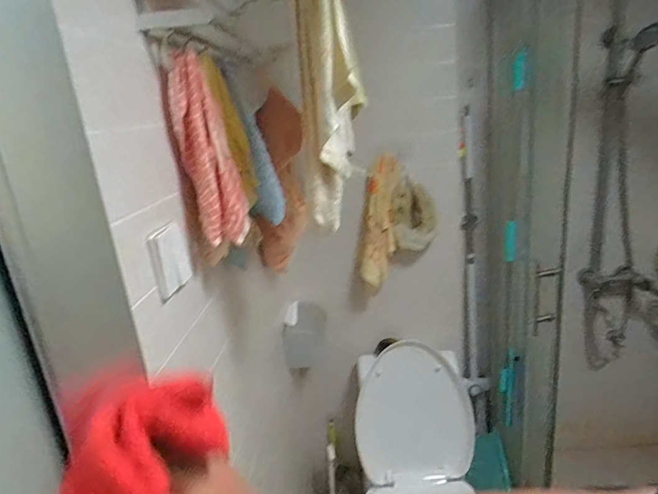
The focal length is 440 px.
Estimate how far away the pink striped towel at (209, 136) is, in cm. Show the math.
Edge pixels: (179, 51), (234, 245)
Real size ≈ 31.1 cm
Size in pixels = √((234 − 179)² + (245 − 51)²) = 202 px
Depth = focal length × real size ÷ size in pixels = 440 × 31.1 ÷ 202 = 67.7 cm
